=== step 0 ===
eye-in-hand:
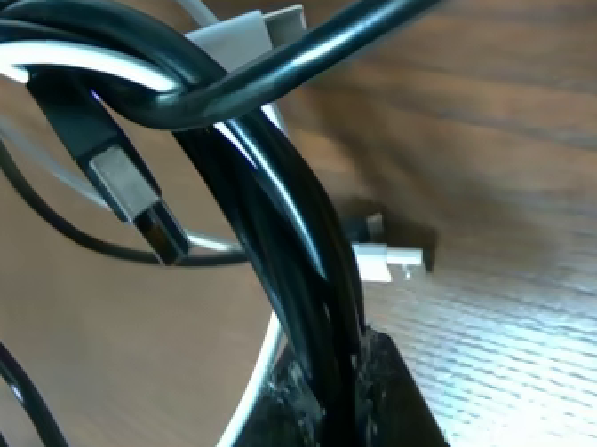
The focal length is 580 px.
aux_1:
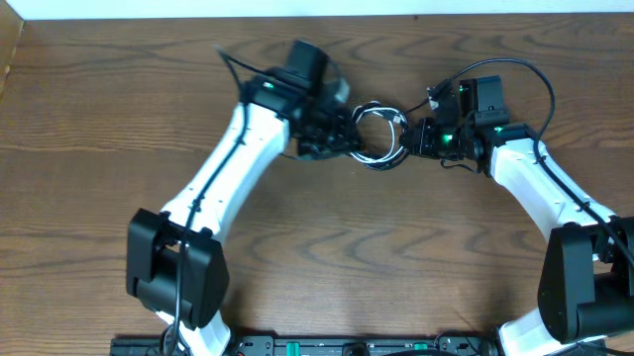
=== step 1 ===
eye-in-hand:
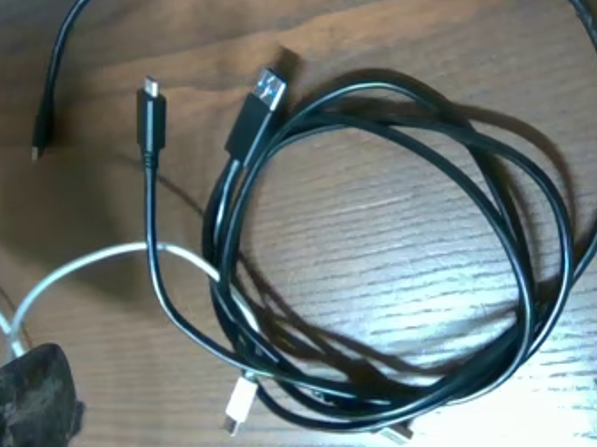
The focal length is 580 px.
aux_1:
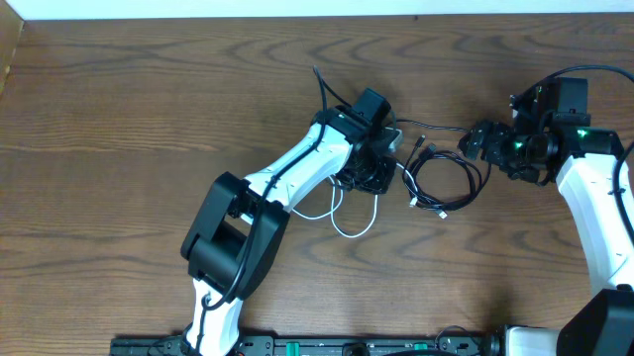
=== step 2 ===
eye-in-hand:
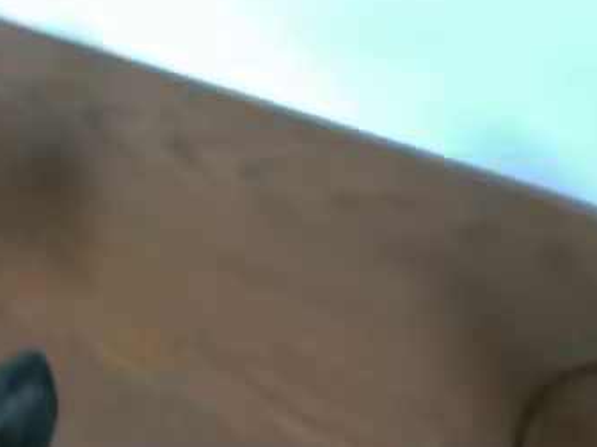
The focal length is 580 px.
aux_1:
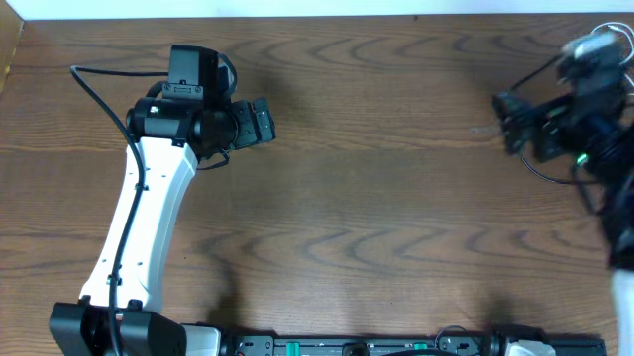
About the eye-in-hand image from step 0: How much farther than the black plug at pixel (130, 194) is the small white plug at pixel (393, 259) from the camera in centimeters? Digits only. 9.8
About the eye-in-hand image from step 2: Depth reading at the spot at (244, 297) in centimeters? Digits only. 54.1
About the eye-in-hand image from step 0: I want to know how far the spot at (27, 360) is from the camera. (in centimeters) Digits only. 39.0
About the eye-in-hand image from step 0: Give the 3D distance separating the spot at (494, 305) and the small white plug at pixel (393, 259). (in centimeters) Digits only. 3.6
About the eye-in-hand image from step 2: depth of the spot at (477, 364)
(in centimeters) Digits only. 50.8
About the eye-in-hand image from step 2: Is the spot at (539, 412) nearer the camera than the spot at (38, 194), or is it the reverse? spot at (539, 412)
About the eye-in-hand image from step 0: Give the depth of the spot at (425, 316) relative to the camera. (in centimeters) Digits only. 19.5
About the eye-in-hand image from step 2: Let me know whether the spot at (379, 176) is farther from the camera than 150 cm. Nope
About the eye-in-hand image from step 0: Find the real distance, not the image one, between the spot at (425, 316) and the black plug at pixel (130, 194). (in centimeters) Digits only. 12.6
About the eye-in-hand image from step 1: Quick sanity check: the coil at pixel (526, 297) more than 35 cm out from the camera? Nope
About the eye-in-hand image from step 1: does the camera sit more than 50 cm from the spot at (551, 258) Nope
